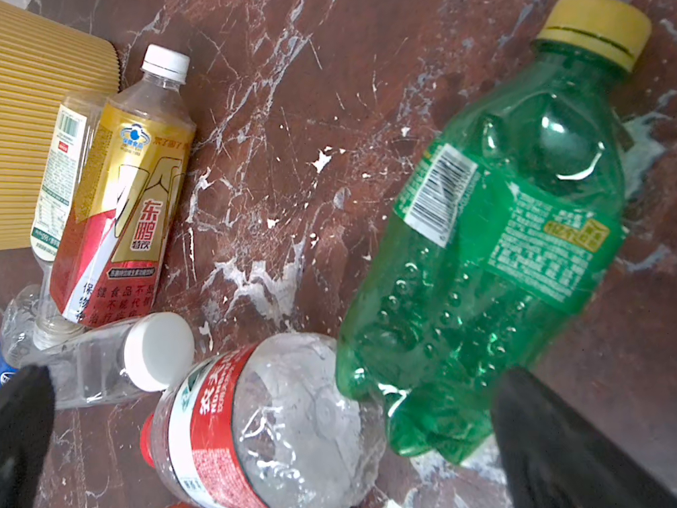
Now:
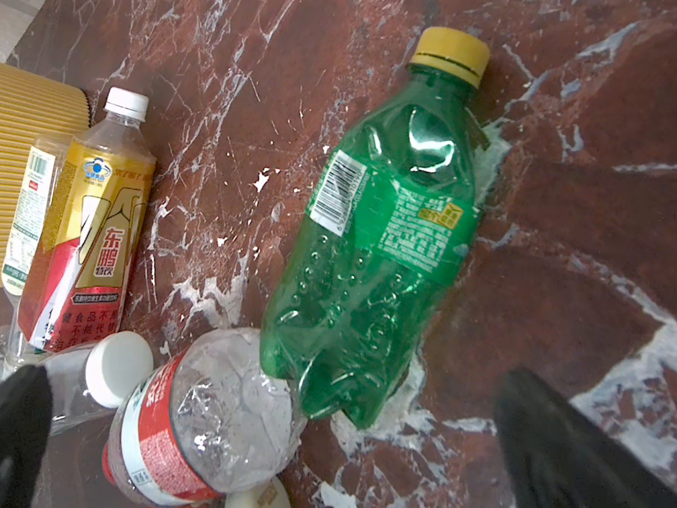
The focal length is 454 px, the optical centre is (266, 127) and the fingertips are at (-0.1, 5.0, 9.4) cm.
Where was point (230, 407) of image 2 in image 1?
[304, 435]
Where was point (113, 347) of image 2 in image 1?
[153, 330]
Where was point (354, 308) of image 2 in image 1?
[456, 332]
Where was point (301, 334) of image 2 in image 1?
[393, 360]
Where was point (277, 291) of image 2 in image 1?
[355, 298]
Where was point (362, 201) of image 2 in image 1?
[469, 206]
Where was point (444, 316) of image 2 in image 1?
[558, 344]
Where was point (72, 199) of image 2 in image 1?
[108, 167]
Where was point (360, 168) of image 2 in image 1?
[470, 167]
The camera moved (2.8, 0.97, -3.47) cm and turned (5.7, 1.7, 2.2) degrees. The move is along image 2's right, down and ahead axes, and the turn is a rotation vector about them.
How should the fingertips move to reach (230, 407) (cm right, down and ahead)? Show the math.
In image 1: (304, 435)
Lens distortion: small
Corrected for the turn = (304, 435) rotated by (-5.7, -1.7, -2.2) degrees = (306, 503)
Shift in y = 503 - 407 = 96 px
Pixels from centre = 503 - 127 = 376 px
Depth = (focal length · move down - pixels from centre · move ahead) / shift = (454 · 0.97 - 376 · (-3.47)) / 96 = (440.38 - (-1304.72)) / 96 = 1745.1 / 96 = 18.2 cm
Right of the camera ≈ -1.4 cm
Down from the camera ≈ 10.5 cm
Offset = (right, down, depth) - fingertips = (-1.4, 10.5, 18.2) - (-0.1, 5.0, 9.4) = (-1.3, 5.5, 8.8) cm
Between the fingers? no
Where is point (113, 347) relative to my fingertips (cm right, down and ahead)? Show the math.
In image 1: (153, 330)
Lens distortion: small
Corrected for the turn = (153, 330) rotated by (-5.7, -1.7, -2.2) degrees = (141, 394)
Shift in y = 394 - 347 = 47 px
Pixels from centre = 394 - 127 = 267 px
Depth = (focal length · move down - pixels from centre · move ahead) / shift = (454 · 0.97 - 267 · (-3.47)) / 47 = (440.38 - (-926.49)) / 47 = 1366.87 / 47 = 29.1 cm
Right of the camera ≈ -9.8 cm
Down from the camera ≈ 13.1 cm
Offset = (right, down, depth) - fingertips = (-9.8, 13.1, 29.1) - (-0.1, 5.0, 9.4) = (-9.7, 8.1, 19.7) cm
Between the fingers? no
